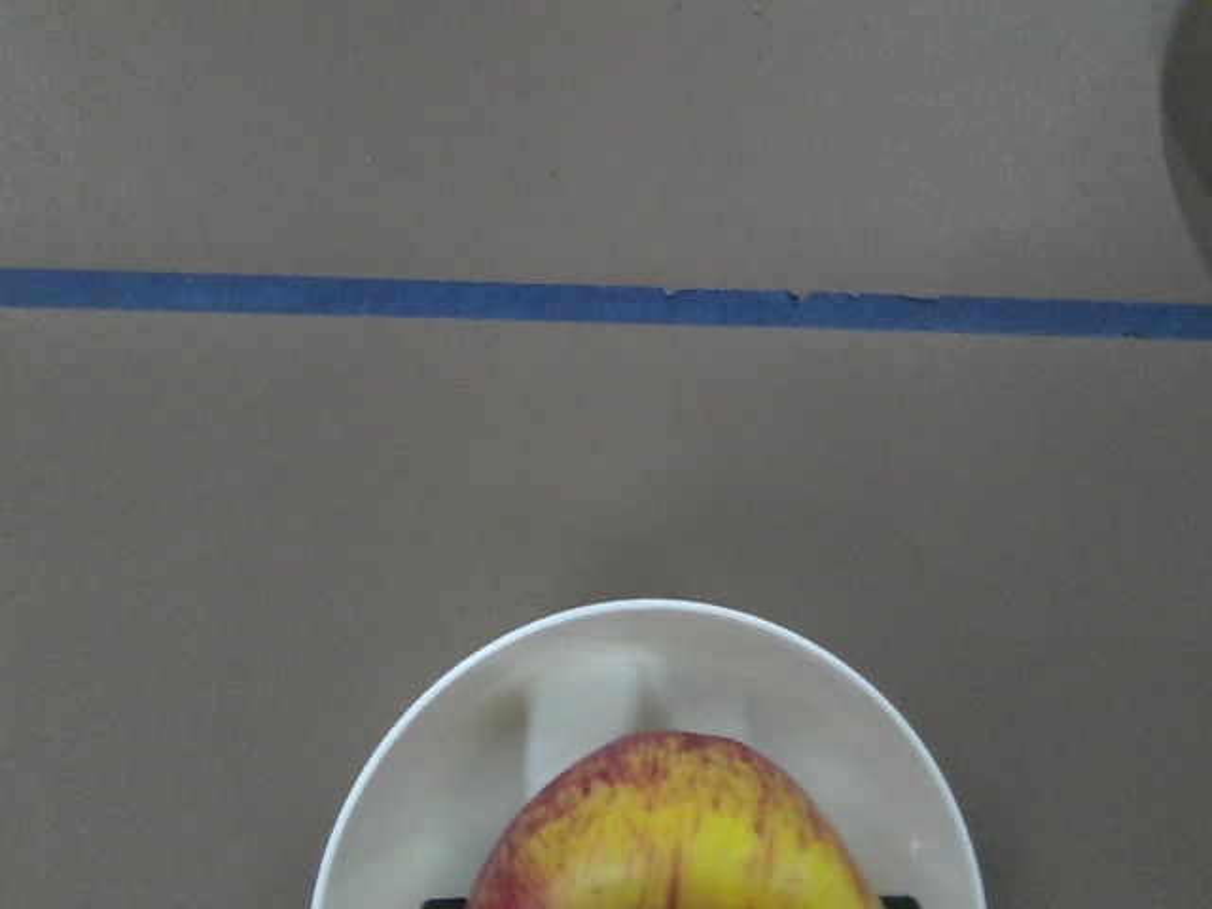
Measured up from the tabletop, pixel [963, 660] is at 0 inches.
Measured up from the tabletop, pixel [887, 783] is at 1 inch.
